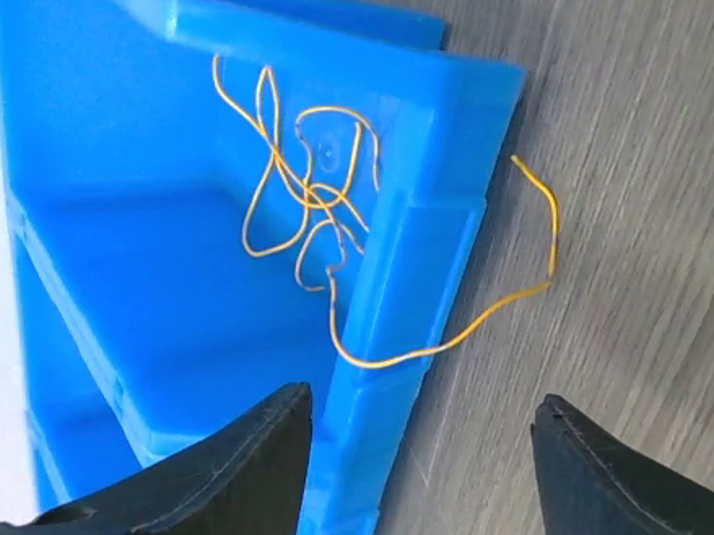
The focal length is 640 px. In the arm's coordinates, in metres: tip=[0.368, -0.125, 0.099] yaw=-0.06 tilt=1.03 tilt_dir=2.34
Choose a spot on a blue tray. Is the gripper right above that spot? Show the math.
Blue tray: pixel (171, 329)
Where the gripper would land: (631, 344)
Offset right in the image ≈ -0.155 m
Offset up in the image ≈ -0.012 m (as if seen from straight overhead; perspective puts the point's pixel above the landing spot)
Image right, in the arm's axes = (cos(yaw), sin(yaw)) = (cos(-0.06), sin(-0.06)) = (0.998, -0.060)
Image up, in the arm's axes = (-sin(yaw), cos(yaw)) = (0.060, 0.998)
Move = offset right × image right + offset up × image up = -0.155 × (0.998, -0.060) + (-0.012) × (0.060, 0.998) = (-0.155, -0.003) m
New position = tip + move = (0.368, -0.125) + (-0.155, -0.003) = (0.213, -0.128) m
Distance to move = √((-0.155)² + (-0.003)²) = 0.155 m
Lined up (within 0.02 m)? 0.155 ≥ 0.02, so no
